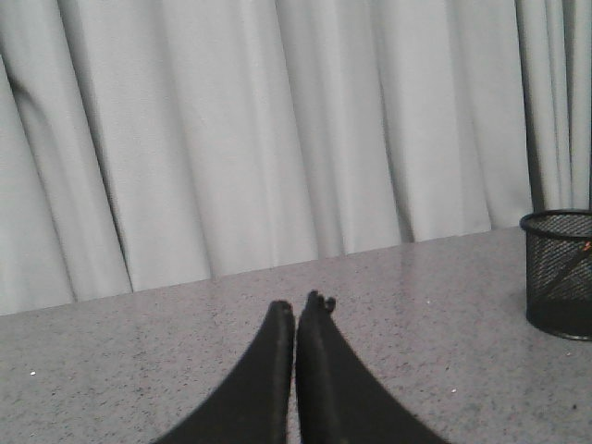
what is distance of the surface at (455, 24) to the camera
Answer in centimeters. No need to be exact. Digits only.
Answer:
64
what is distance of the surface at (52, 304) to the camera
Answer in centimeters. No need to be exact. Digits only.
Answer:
58
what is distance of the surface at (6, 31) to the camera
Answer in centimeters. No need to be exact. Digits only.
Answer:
51
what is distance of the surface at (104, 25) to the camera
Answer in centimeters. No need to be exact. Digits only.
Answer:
53
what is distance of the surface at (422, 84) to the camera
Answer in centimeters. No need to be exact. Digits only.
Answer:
65
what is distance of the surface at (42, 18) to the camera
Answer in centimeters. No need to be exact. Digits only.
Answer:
51
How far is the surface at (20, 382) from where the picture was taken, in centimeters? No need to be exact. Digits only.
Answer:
43
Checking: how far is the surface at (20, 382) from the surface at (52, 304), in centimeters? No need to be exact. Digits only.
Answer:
17
